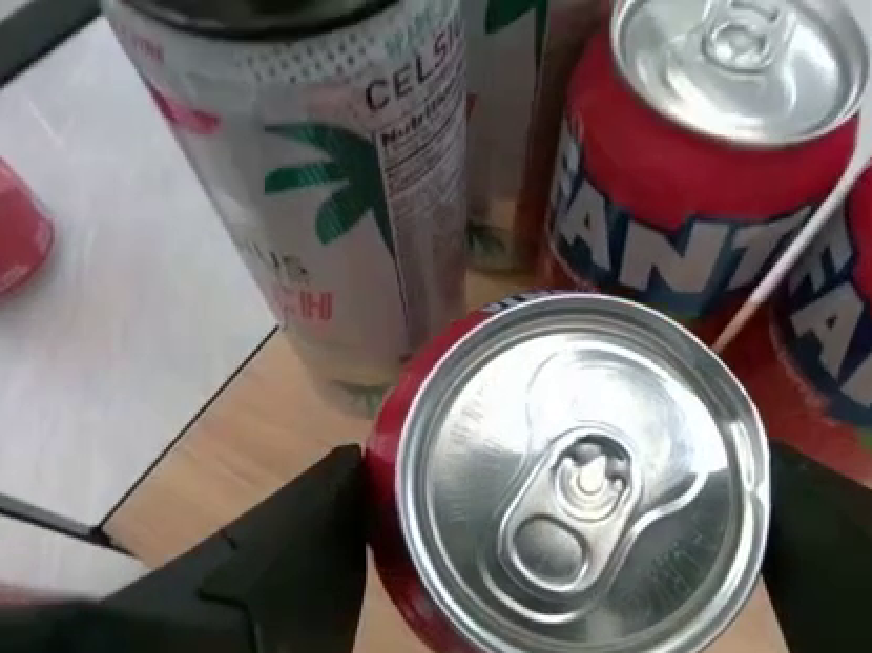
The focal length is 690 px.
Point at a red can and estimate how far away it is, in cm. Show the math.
Pixel: (564, 488)
Edges: (381, 491), (770, 491)
Size in pixels = 770 - 381 = 389 px
Physical size ≈ 5.5 cm
Distance from the camera = focal length · physical size / size in pixels = 690 · 5.5 / 389 = 9.8 cm
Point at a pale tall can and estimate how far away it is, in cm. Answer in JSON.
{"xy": [322, 169], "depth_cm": 11.4}
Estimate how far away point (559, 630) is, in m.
0.10
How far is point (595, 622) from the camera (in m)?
0.10
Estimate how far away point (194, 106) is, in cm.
10.3
